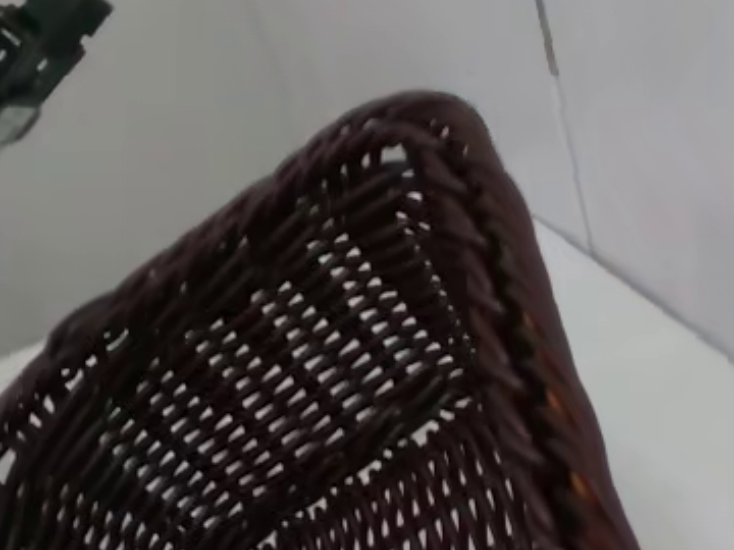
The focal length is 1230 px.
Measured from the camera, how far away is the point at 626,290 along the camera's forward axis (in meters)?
0.715

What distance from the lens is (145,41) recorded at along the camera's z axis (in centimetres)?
136.4

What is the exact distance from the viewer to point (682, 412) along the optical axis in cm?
60.3

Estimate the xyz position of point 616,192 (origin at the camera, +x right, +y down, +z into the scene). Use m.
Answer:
(0.137, -0.045, 0.685)

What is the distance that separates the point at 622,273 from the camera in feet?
2.383

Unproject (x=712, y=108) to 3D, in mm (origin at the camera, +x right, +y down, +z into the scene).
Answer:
(151, -73, 551)

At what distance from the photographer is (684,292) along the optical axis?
655 millimetres

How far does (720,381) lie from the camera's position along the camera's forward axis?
61.7 cm

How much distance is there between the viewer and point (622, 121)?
2.109 feet

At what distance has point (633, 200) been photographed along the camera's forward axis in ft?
2.206

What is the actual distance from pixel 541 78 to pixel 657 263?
131mm

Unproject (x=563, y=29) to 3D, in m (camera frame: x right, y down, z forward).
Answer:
(0.104, -0.130, 0.665)

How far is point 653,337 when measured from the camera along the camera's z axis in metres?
0.667
